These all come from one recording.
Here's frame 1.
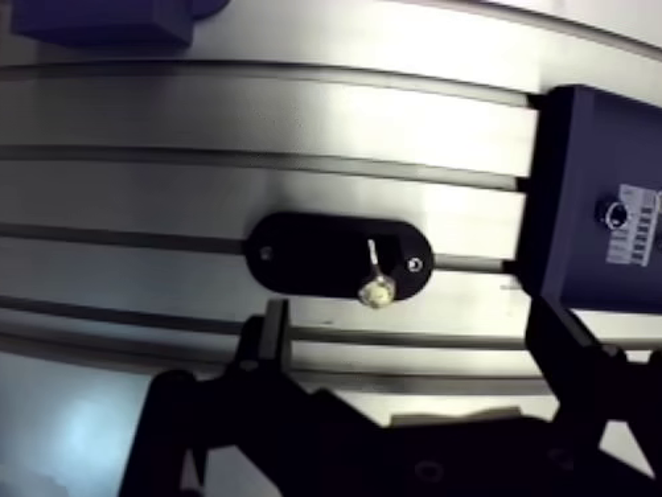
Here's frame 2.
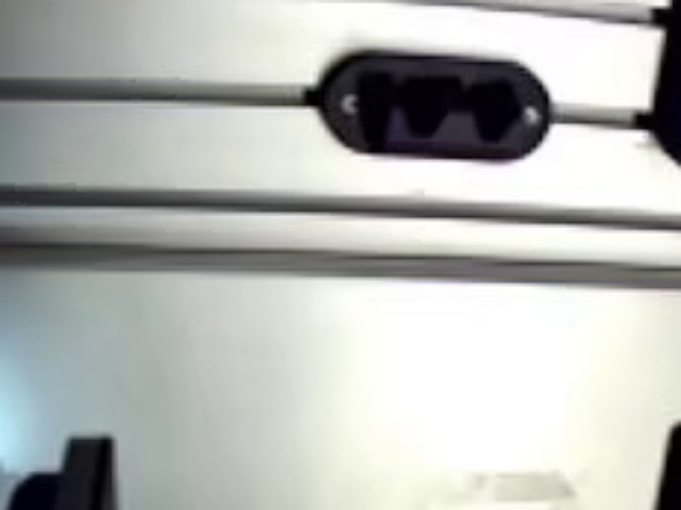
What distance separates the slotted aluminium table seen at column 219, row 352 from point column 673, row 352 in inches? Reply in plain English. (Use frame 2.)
A straight line from the slotted aluminium table seen at column 219, row 352 to point column 673, row 352 would be 9.1 in long.

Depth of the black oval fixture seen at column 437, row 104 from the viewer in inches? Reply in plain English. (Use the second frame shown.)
The depth of the black oval fixture seen at column 437, row 104 is 19.3 in.

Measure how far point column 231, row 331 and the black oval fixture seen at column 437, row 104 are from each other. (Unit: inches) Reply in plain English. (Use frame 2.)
The 3D distance between point column 231, row 331 and the black oval fixture seen at column 437, row 104 comes to 5.6 in.

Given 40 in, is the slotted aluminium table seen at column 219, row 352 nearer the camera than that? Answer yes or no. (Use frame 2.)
yes

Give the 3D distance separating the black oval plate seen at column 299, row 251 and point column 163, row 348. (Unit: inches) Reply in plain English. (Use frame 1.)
The Euclidean distance from the black oval plate seen at column 299, row 251 to point column 163, row 348 measures 4.3 in.

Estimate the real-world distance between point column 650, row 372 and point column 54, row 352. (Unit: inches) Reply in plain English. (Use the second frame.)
Point column 54, row 352 lies at a distance from point column 650, row 372 of about 11.7 in.

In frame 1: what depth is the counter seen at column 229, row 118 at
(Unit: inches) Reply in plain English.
The counter seen at column 229, row 118 sits 10.5 in from the camera.

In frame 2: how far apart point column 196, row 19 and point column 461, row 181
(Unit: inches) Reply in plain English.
The distance of point column 196, row 19 from point column 461, row 181 is about 5.6 in.

